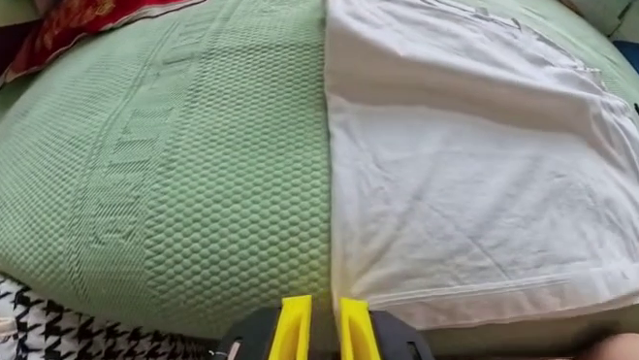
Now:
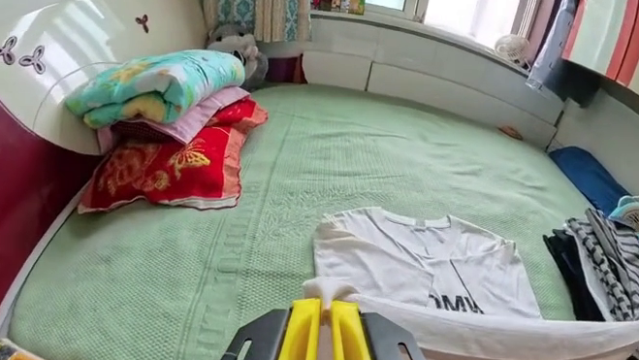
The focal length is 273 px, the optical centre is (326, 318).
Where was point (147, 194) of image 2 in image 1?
[88, 27]
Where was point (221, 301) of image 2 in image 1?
[161, 99]
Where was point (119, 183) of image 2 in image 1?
[56, 32]
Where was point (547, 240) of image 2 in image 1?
out of view
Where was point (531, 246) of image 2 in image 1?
[624, 108]
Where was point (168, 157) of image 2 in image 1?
out of view
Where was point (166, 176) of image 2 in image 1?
out of view
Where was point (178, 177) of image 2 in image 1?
out of view
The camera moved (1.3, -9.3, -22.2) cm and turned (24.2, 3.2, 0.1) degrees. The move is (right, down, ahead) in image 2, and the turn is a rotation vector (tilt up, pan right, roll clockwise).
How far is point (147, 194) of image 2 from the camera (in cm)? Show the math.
Match in image 1: (88, 27)
Lens distortion: too large to triangulate
Depth by eye ≈ 57.2 cm
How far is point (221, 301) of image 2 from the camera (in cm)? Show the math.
Match in image 1: (161, 99)
Lens distortion: too large to triangulate
Depth by eye ≈ 47.5 cm
